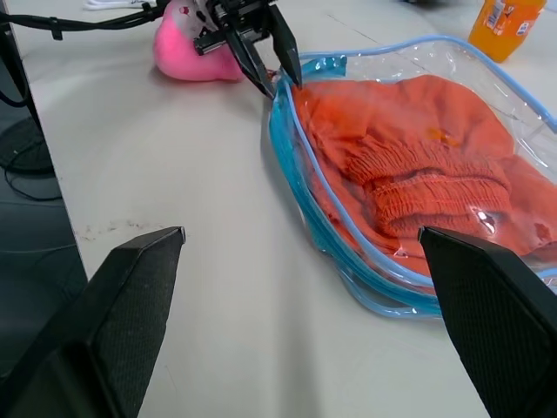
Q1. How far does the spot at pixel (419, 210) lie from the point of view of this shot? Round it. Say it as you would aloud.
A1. twenty-one centimetres

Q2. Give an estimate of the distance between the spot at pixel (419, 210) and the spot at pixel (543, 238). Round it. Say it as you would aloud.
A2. eight centimetres

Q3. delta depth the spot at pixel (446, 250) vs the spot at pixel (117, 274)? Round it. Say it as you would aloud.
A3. two centimetres

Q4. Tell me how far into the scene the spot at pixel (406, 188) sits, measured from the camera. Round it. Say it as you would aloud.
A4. twenty-two centimetres

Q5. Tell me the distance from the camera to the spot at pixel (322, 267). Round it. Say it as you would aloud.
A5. twenty-one centimetres

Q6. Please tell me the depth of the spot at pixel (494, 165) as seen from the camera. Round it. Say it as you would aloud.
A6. twenty-four centimetres

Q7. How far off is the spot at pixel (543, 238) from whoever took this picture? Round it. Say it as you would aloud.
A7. twenty-one centimetres

